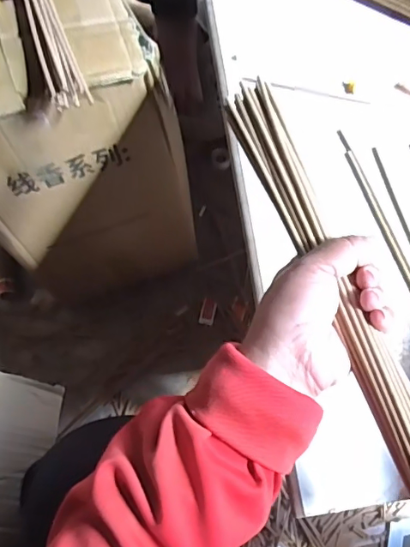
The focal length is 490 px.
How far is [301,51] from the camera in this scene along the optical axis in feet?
1.736

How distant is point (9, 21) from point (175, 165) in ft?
0.707

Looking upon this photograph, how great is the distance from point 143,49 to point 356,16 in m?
0.217

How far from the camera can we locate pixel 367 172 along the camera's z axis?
0.456 m

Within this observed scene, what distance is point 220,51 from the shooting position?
527 mm

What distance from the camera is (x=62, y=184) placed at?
0.673 m

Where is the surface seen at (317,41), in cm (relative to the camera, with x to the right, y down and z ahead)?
(11.5, -21.1, 53.4)

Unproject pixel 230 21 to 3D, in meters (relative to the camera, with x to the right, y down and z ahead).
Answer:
(0.031, -0.226, 0.543)

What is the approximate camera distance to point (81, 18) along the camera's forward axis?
1.985ft

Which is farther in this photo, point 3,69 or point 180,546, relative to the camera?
point 3,69

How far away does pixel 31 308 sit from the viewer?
90.2 centimetres

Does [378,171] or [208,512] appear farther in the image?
[378,171]

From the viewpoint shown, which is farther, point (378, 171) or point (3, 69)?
point (3, 69)

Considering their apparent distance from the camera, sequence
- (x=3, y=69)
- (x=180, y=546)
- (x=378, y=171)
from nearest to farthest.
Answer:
1. (x=180, y=546)
2. (x=378, y=171)
3. (x=3, y=69)

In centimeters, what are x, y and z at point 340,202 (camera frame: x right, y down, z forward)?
(12.2, -5.6, 44.8)

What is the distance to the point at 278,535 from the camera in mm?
683

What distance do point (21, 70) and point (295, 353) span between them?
0.446m

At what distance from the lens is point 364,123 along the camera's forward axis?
48.1 centimetres

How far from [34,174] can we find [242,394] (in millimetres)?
473

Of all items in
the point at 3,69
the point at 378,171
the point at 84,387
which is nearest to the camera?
the point at 378,171

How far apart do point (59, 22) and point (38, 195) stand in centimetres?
18.7

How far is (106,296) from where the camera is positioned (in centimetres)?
88.7

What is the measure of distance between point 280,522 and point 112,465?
0.538m
